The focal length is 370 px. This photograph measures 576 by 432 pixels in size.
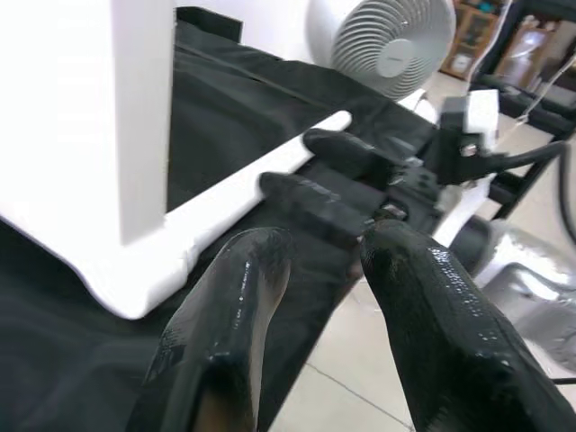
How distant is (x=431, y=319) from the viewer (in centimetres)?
6.4

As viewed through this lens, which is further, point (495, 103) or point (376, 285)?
point (495, 103)

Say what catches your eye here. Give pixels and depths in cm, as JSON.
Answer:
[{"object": "white fan", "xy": [383, 40], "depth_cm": 66.7}]

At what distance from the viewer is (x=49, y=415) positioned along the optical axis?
173 millimetres

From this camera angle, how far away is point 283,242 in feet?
0.32

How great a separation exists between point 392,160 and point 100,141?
0.571 ft

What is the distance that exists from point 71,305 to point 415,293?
0.709ft

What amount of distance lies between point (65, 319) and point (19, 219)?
0.06m

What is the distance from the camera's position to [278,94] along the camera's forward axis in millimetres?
560

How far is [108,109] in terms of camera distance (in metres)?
0.15

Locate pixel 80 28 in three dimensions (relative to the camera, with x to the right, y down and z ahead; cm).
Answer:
(-7.6, -6.7, 13.0)

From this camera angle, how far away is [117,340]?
0.20 metres

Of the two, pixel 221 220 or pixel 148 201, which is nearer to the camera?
pixel 148 201

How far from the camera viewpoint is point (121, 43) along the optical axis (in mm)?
140

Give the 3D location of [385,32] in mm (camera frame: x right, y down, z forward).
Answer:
(174, -331, 659)

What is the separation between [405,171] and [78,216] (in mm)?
188

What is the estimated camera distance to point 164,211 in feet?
0.71
